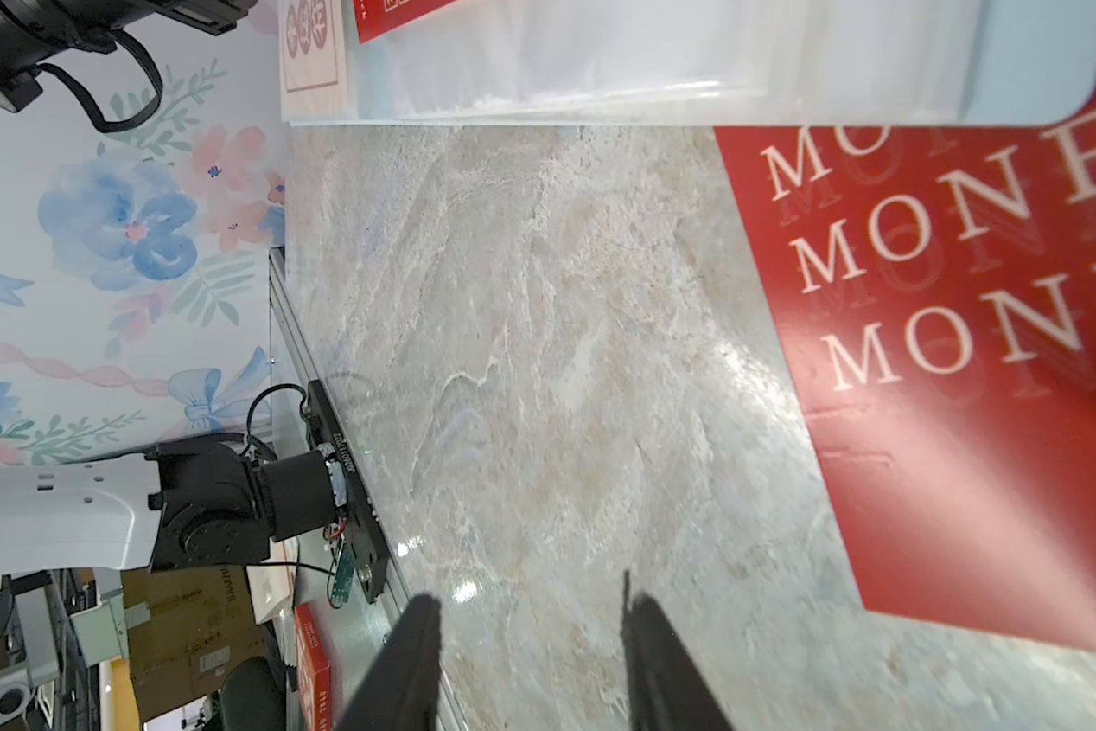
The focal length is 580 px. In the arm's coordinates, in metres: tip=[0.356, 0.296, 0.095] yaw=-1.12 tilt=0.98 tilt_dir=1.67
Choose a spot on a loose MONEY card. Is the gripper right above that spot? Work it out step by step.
Loose MONEY card: at (1050, 358)
Going straight down, the gripper lands at: (821, 481)
Gap right in the picture ≈ 0.040 m
Gap up in the picture ≈ 0.039 m
Picture right, in the arm's axes = (cos(yaw), sin(yaw)) = (cos(-1.12), sin(-1.12)) = (0.436, -0.900)
Picture up, in the arm's axes = (-sin(yaw), cos(yaw)) = (0.900, 0.436)
Move = gap right * picture right + gap up * picture up = 0.040 * (0.436, -0.900) + 0.039 * (0.900, 0.436) = (0.053, -0.019) m
Target = tip + move = (0.356, 0.296) + (0.053, -0.019) = (0.409, 0.277) m
Length of the move = sqrt(0.053^2 + (-0.019)^2) = 0.056 m
Lined up (within 0.02 m)? 0.056 >= 0.02, so no
